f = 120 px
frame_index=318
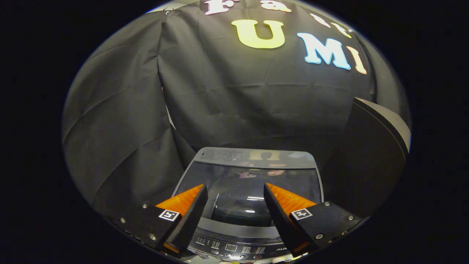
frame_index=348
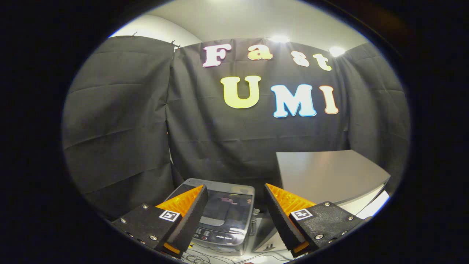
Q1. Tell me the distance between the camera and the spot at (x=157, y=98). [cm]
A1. 76.2 centimetres

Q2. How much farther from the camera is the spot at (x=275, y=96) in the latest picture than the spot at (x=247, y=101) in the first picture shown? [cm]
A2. 21.7 centimetres

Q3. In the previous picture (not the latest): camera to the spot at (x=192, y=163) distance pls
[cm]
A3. 34.1 centimetres

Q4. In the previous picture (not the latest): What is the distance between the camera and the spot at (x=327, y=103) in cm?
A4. 59.4 centimetres

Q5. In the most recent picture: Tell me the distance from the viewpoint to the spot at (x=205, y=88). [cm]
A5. 87.7 centimetres

